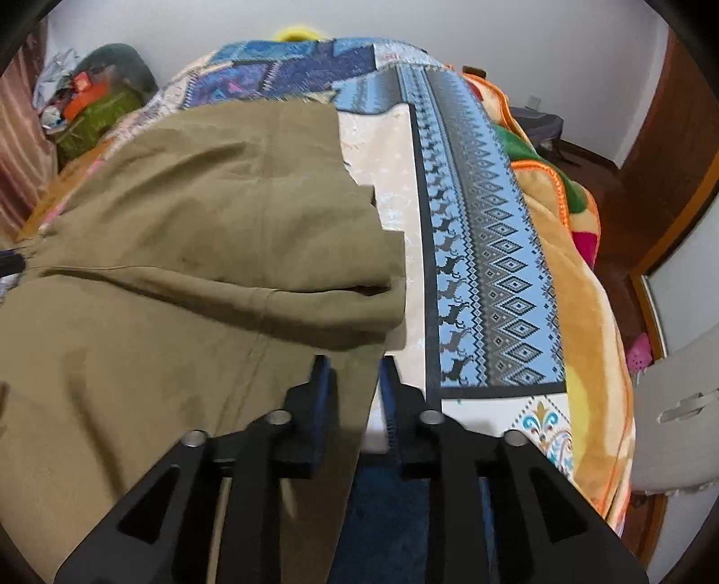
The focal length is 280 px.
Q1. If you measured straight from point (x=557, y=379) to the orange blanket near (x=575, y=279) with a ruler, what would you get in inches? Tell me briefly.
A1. Somewhere around 3.1 in.

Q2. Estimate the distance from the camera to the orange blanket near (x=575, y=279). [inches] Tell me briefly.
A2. The orange blanket near (x=575, y=279) sits about 5.9 in away.

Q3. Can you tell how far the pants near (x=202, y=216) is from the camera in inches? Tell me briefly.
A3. Looks like 5.4 in.

